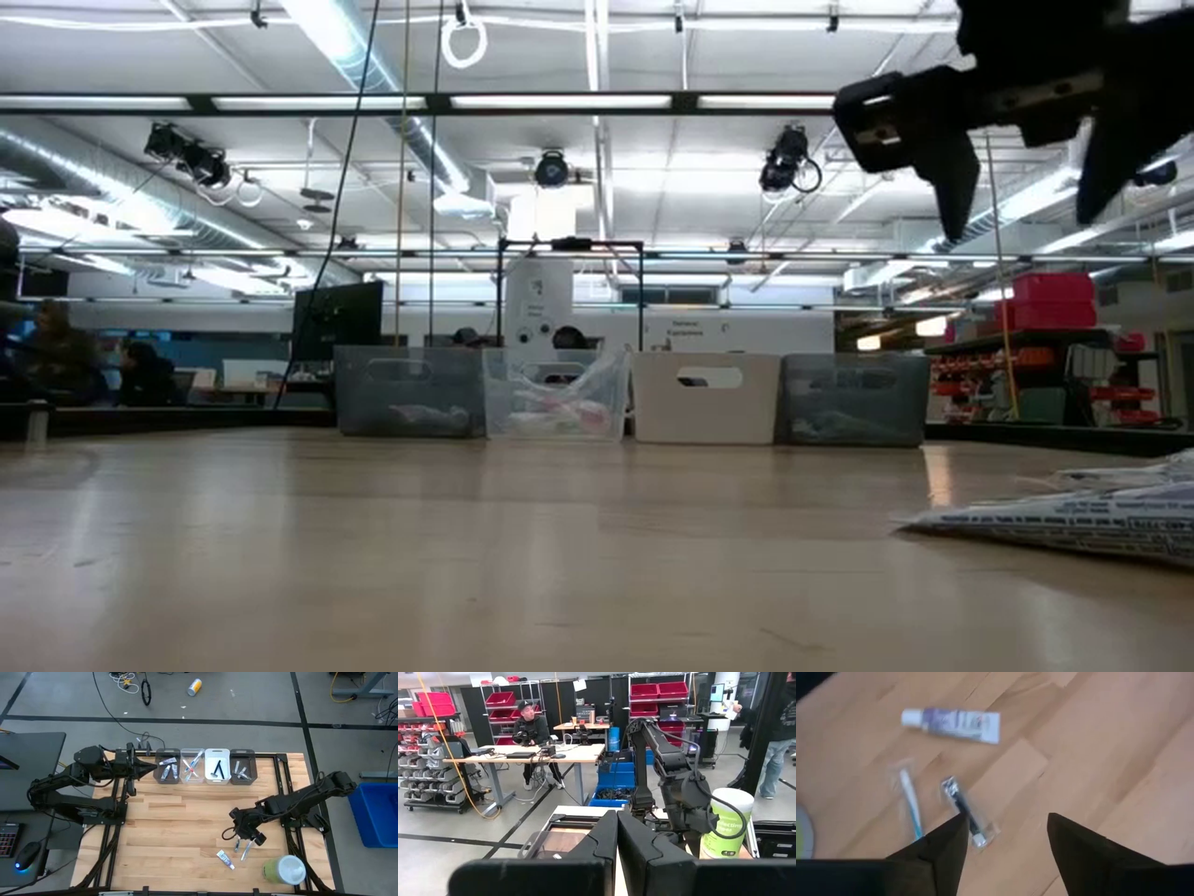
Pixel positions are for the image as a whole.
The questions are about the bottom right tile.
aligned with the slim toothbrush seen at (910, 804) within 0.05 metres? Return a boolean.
false
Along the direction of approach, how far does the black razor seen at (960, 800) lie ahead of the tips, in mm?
100 millimetres ahead.
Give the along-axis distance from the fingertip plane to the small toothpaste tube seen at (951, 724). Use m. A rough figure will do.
0.13 metres ahead.
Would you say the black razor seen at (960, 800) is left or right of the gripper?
Easy: left.
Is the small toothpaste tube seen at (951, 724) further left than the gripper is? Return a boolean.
true
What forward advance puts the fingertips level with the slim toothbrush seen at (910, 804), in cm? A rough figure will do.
The slim toothbrush seen at (910, 804): 9 centimetres.
